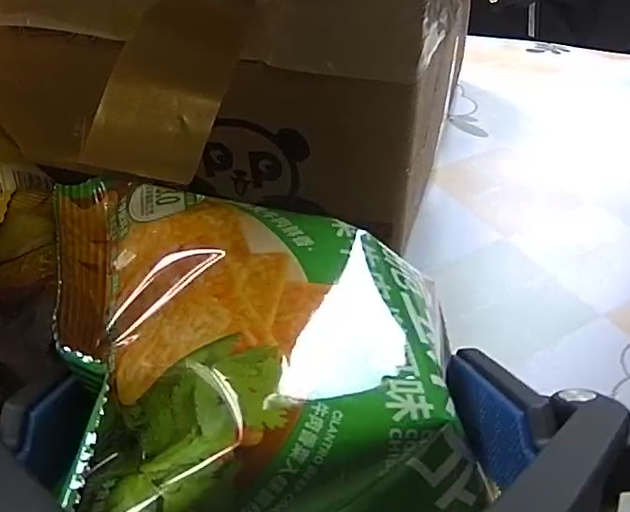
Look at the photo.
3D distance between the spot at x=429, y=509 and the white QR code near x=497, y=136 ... no white QR code visible
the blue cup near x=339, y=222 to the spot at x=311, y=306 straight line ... blue cup not found
